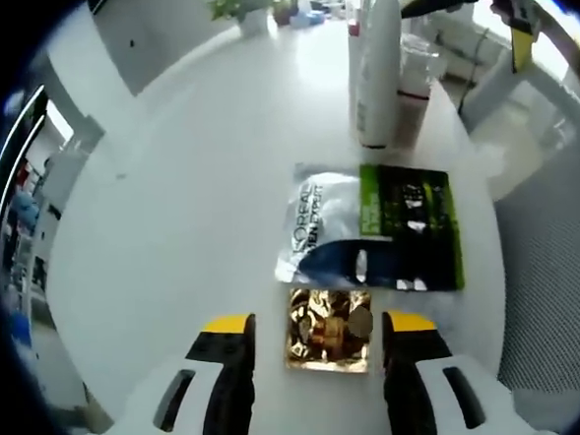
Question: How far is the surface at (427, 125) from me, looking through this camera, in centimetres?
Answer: 20.4 centimetres

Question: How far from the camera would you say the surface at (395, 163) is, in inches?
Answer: 7.3 inches

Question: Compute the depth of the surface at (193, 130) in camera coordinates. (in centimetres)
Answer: 30.2 centimetres

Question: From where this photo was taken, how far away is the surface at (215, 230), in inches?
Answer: 7.8 inches

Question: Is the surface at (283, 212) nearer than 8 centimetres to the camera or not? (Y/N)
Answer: N

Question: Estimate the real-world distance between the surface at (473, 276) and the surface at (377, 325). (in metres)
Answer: 0.097 metres

